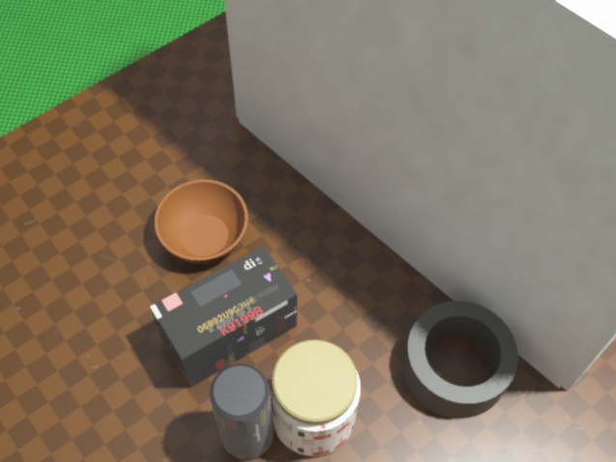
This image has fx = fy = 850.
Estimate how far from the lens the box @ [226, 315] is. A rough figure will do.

834 millimeters

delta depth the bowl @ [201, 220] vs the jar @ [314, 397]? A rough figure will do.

214 millimeters

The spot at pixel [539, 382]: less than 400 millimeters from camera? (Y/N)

N

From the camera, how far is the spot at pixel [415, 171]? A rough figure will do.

817 millimeters

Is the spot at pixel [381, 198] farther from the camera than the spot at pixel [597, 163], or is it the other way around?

the spot at pixel [381, 198]

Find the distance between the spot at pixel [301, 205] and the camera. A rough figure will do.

993 millimeters

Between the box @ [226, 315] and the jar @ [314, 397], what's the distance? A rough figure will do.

130 millimeters

